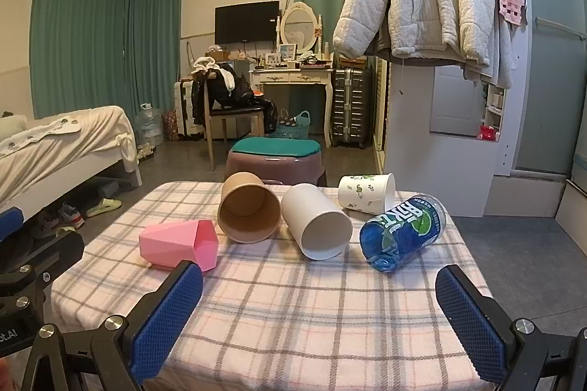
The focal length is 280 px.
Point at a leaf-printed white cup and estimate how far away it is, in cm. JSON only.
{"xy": [366, 192], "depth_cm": 42.3}
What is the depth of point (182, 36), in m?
2.710
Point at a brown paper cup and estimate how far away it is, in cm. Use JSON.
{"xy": [249, 213], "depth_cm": 45.0}
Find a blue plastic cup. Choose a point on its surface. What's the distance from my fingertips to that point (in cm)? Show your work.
Where the fingertips would meet: at (322, 260), depth ≈ 12.9 cm
Blue plastic cup: at (403, 233), depth ≈ 30.5 cm
Ahead = object depth - fingertip depth = 30.5 - 12.9 = 17.6 cm
Right of the fingertips ≈ 9.3 cm
Down from the fingertips ≈ 2.0 cm
Straight-line distance = √(ahead² + right² + down²) = √(17.6² + 9.3² + 2.0²) = 20.0 cm
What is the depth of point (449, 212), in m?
1.415
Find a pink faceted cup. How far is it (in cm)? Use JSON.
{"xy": [180, 244], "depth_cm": 28.7}
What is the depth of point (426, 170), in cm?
133.4
